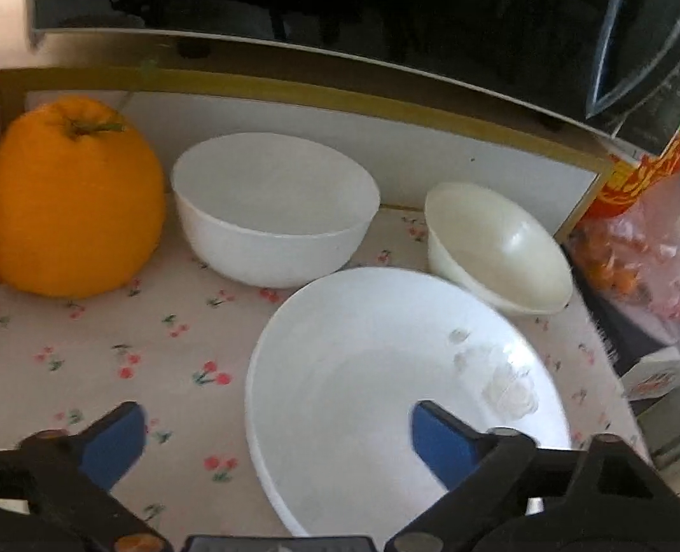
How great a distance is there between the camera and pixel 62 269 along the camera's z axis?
18.9 centimetres

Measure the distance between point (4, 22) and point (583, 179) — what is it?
514 millimetres

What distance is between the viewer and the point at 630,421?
11.16 inches

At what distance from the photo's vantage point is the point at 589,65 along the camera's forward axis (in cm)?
26.1

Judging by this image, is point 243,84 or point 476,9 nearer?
point 476,9

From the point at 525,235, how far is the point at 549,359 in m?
0.092

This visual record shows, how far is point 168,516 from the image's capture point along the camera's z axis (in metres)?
0.169

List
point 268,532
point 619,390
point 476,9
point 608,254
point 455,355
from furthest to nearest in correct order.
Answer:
1. point 608,254
2. point 619,390
3. point 455,355
4. point 476,9
5. point 268,532

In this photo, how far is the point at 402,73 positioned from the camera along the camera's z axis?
336 mm

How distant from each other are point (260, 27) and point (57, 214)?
130 millimetres

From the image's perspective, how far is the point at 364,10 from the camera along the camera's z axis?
0.213 meters

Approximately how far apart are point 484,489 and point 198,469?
149 millimetres

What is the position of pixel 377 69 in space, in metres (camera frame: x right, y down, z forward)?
(0.031, -0.151, 0.325)

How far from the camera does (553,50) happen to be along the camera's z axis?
0.819 feet

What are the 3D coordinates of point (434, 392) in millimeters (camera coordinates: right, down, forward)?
(54, 64, 256)

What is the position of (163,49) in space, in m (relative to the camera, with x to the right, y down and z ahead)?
(-0.110, -0.149, 0.267)

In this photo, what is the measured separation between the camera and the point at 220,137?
10.83 inches

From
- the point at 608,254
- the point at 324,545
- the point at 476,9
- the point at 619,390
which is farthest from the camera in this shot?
the point at 608,254

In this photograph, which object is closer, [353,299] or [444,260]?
[353,299]

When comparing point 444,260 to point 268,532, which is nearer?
point 268,532

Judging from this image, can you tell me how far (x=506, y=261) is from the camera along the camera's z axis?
1.111 feet

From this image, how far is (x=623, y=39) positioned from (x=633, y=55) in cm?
1.6
